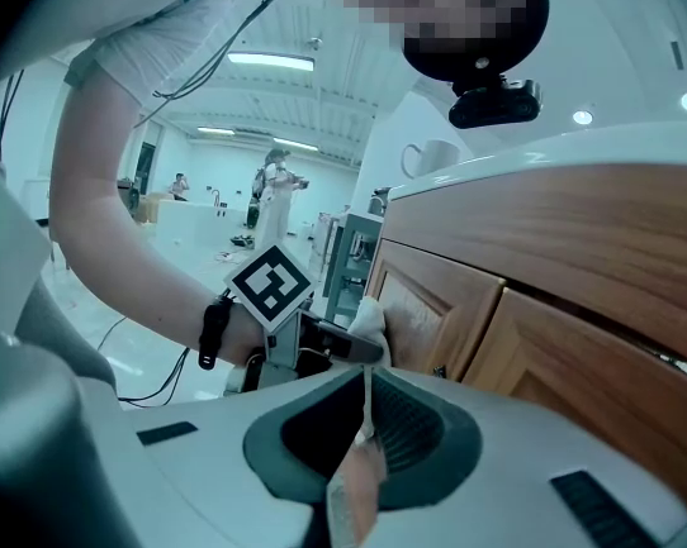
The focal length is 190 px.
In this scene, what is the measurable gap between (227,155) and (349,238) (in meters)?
6.836

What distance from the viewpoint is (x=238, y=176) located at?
5541mm

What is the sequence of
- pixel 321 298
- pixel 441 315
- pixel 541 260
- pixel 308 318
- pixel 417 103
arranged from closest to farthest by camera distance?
pixel 541 260
pixel 441 315
pixel 308 318
pixel 321 298
pixel 417 103

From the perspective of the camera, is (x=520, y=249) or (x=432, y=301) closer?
(x=520, y=249)

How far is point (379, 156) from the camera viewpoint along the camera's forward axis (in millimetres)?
2886

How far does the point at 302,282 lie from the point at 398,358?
0.151 metres

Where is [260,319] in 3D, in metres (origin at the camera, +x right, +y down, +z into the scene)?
(-0.070, 0.038, 0.154)

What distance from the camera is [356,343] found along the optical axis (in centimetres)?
20.8

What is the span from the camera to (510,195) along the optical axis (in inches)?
3.75

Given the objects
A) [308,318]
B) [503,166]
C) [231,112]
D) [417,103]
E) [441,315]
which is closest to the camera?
[503,166]

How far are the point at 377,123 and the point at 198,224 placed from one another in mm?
3333

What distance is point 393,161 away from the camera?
119.26 inches

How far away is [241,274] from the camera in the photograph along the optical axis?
157 millimetres

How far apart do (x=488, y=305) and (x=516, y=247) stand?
4.2 centimetres

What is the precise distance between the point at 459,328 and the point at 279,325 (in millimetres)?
146

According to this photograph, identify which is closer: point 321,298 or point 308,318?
point 308,318

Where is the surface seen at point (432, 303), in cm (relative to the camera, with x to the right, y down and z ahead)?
(8.6, 2.9, 17.0)

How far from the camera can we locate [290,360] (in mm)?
164

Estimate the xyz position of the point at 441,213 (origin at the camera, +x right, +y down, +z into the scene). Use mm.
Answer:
(101, -64, 177)

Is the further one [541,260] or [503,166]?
[503,166]

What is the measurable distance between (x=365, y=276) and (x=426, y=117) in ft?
14.274

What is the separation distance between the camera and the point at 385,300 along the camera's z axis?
29.1cm

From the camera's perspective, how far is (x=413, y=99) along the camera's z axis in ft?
10.003
